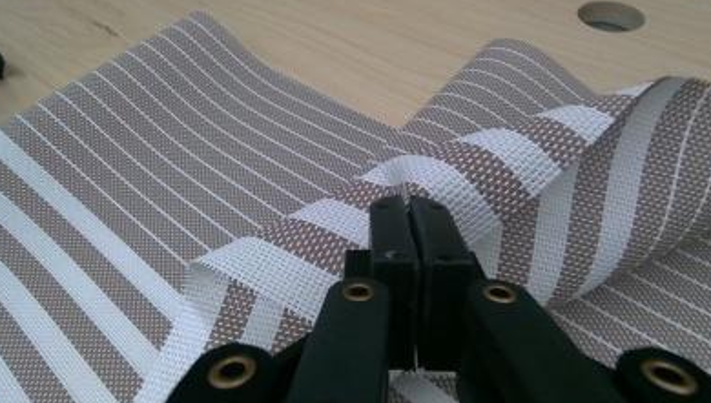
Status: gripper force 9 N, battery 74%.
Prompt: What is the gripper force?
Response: The gripper force is 9 N.

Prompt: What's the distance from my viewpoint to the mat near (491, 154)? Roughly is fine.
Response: 132 mm

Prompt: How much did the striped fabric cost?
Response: Can't tell from the photo.

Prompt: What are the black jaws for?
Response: Gripping and holding objects.

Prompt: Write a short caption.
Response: A black gripper pinches a striped woven cloth on a wooden table.

